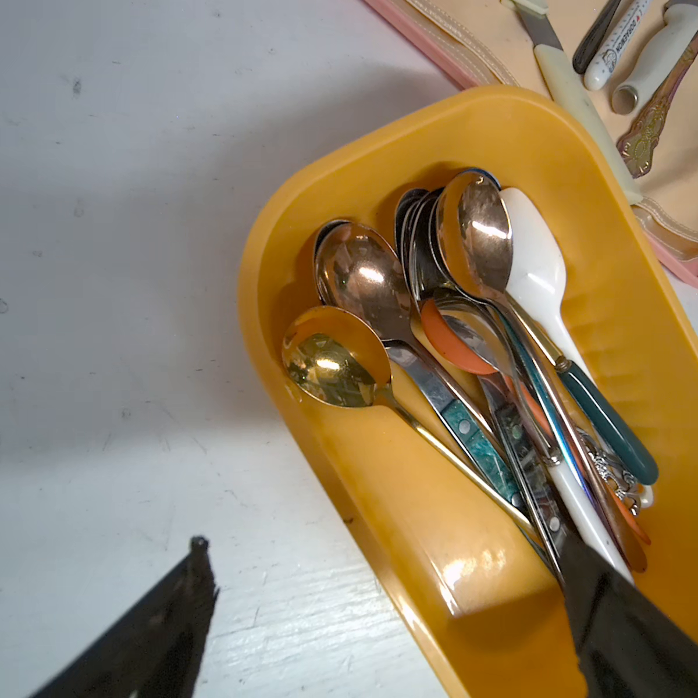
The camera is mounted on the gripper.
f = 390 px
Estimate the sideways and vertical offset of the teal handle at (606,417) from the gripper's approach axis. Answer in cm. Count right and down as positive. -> (11.5, 3.8)
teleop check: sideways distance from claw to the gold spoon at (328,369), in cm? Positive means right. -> -2.4
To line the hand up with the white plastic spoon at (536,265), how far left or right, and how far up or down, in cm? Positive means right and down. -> (7.5, -3.1)
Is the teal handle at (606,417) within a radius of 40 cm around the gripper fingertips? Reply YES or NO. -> YES.
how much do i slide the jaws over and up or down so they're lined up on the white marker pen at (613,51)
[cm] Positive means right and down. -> (14.3, -13.0)
